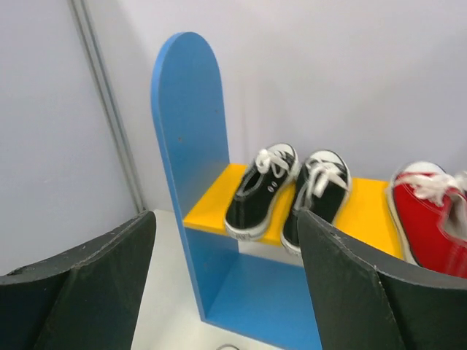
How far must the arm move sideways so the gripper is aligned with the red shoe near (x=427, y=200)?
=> Right: 10.4 inches
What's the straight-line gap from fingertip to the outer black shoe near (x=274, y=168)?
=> 12.2 inches
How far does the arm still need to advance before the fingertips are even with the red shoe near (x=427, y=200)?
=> 5.5 inches
